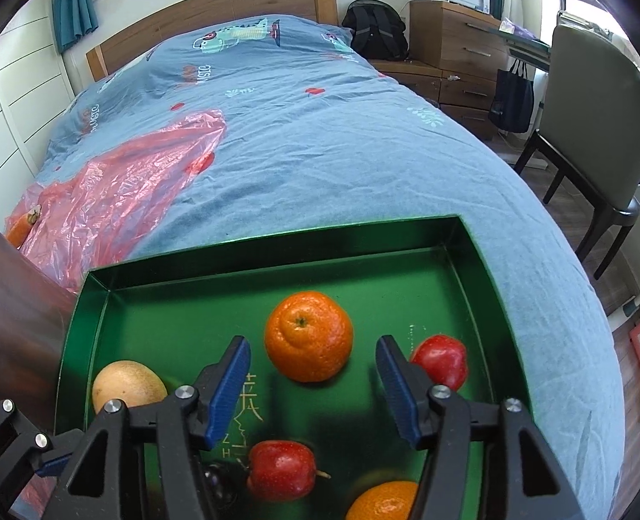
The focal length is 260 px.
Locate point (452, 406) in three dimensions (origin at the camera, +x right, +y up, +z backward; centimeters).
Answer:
(4.2, -4.5, -6.5)

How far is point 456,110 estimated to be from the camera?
45.35 inches

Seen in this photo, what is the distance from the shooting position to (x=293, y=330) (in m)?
0.112

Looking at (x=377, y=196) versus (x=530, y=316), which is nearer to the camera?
(x=530, y=316)

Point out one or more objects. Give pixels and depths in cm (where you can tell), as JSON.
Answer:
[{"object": "large orange", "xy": [309, 336], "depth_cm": 11.0}, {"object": "tray", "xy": [363, 234], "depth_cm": 16.2}, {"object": "chair", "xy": [593, 127]}, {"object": "red plastic bag", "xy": [121, 187], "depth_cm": 27.7}]

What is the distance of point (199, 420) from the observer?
63 millimetres

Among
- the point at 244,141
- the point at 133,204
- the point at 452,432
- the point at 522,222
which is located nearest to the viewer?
the point at 452,432

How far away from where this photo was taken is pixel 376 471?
98 millimetres

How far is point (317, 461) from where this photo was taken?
0.341 feet

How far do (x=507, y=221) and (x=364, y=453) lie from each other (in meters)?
0.211

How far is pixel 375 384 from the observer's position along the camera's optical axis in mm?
127

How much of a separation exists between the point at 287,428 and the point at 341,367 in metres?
0.045

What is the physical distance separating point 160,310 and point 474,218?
0.259 m

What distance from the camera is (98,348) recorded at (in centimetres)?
14.9

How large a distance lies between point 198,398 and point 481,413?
0.093 m

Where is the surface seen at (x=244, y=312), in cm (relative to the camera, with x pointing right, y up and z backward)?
(-4.8, -3.4, -16.0)

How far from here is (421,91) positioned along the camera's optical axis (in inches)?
43.22

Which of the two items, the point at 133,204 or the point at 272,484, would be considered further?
the point at 133,204
